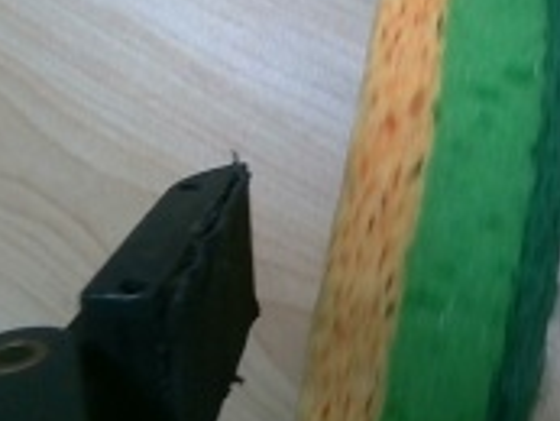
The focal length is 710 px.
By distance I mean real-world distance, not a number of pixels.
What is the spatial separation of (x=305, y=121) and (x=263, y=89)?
14mm

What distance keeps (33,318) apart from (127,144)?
1.97 inches

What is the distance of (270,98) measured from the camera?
0.187 metres

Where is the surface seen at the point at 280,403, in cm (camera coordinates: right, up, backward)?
(0.1, -4.7, -17.9)

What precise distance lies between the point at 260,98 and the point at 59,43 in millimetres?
57

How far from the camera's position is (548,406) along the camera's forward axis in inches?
6.57

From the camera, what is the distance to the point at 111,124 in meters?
0.194

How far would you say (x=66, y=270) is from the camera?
0.631ft

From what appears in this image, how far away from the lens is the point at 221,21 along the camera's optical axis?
0.626 feet

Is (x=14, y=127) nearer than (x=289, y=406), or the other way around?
(x=289, y=406)

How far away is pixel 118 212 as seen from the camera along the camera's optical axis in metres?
0.191

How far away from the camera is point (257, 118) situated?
18.7cm

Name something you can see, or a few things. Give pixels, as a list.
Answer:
- sponge (454,182)

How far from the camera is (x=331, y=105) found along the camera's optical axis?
18.3cm

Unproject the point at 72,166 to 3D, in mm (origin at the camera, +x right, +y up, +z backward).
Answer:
(-53, 12, -195)

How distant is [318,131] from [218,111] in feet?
0.089
